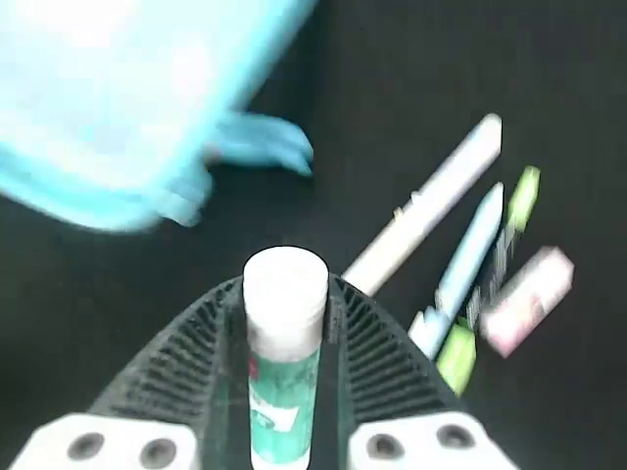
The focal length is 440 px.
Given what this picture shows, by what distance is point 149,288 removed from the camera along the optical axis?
25.1 cm

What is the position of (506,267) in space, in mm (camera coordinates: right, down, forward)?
(109, 19, 261)

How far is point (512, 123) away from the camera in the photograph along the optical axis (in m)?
0.26

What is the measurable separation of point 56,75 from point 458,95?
22.6 centimetres

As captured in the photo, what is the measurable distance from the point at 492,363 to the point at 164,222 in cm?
20.8

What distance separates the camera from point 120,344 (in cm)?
25.0

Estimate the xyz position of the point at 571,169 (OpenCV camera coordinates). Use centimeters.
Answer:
(14.8, -3.9, 26.2)

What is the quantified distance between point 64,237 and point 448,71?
0.24m

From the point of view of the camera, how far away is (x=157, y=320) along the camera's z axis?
0.25m

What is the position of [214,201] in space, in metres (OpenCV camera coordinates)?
(-0.061, -0.019, 0.251)

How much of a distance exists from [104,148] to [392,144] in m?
0.16

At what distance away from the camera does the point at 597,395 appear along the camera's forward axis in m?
0.27

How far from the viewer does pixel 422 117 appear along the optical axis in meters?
0.26

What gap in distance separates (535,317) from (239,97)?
0.21 m

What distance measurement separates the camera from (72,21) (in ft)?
0.80

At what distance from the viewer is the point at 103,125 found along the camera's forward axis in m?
0.24

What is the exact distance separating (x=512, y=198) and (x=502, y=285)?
0.05 metres

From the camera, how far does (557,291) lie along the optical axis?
0.26 metres
